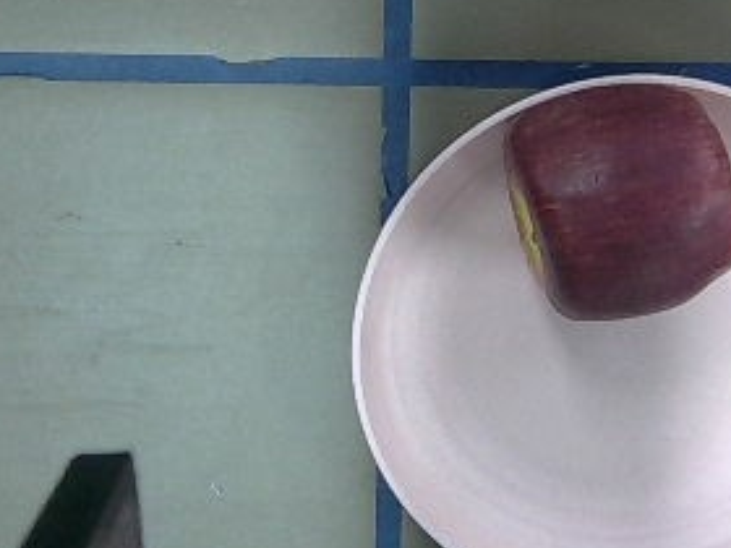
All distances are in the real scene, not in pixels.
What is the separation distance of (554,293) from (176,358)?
15.5 centimetres

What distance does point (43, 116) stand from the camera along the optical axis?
438 mm

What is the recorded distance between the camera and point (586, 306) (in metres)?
0.378

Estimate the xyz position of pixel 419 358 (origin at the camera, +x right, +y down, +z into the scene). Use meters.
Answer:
(0.020, 0.031, 0.451)

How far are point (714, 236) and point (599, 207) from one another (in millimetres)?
37

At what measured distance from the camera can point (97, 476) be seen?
139mm

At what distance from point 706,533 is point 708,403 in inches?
1.94

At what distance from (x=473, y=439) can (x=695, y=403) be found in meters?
0.084

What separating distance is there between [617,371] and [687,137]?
12.2 centimetres

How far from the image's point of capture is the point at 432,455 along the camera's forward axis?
0.457 meters

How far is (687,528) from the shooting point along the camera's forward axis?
46.5 centimetres

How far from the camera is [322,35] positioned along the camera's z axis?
0.426 meters

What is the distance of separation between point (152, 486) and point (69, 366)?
0.187 feet

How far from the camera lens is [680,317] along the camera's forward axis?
449 millimetres

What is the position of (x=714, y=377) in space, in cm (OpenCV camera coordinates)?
(13.0, 3.8, 45.5)

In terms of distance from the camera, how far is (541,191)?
36.6 centimetres

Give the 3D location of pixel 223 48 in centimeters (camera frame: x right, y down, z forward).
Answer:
(-5.0, -8.0, 42.9)

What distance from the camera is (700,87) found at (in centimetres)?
39.9
